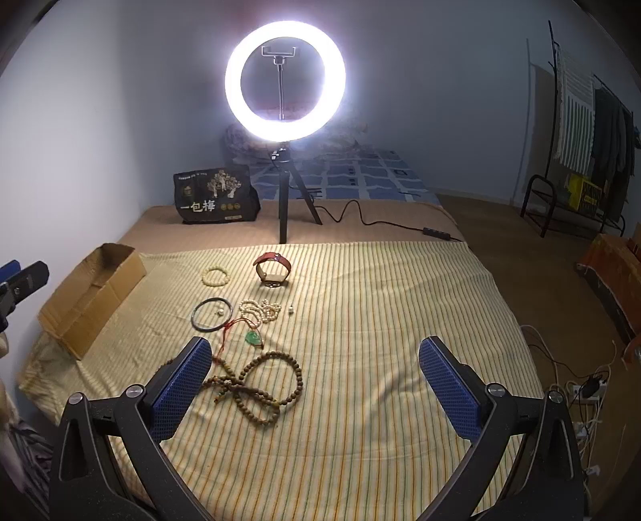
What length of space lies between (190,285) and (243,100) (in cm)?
39.0

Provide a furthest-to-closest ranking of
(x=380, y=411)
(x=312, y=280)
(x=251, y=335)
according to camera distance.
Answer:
(x=312, y=280) > (x=251, y=335) > (x=380, y=411)

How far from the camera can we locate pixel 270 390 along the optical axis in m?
0.259

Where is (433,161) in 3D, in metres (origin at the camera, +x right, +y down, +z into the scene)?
(0.851, -0.755, 1.523)

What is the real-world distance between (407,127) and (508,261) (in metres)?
1.075

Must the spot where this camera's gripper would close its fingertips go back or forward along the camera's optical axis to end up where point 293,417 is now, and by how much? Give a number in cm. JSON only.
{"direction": "forward", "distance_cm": 10.2}

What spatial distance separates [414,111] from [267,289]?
1.603m

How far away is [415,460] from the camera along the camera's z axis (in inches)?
7.06

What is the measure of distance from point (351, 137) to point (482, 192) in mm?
1254

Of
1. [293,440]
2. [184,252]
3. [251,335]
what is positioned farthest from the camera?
[184,252]

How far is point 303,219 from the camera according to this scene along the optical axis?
61.5 centimetres

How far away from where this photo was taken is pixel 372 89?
1.271m

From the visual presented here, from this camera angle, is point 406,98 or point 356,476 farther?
point 406,98

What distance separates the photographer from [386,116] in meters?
1.378

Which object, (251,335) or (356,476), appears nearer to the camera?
(356,476)

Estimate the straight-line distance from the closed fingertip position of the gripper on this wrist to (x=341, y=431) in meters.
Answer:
0.165

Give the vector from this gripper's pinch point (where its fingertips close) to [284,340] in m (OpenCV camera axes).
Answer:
(-0.043, 0.063, 0.190)

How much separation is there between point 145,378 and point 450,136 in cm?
196.4

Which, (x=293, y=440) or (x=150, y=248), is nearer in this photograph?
(x=293, y=440)

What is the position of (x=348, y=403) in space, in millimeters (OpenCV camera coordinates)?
(37, 153, 243)

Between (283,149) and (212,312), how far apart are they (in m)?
0.349

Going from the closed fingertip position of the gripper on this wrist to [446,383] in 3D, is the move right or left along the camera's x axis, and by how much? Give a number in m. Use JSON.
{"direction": "right", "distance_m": 0.050}

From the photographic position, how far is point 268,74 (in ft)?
1.226

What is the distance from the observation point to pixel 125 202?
604 millimetres

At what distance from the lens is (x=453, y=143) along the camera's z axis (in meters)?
1.409

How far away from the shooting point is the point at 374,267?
43.8cm

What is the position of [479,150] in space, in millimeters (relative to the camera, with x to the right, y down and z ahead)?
(1227, -864, 1398)
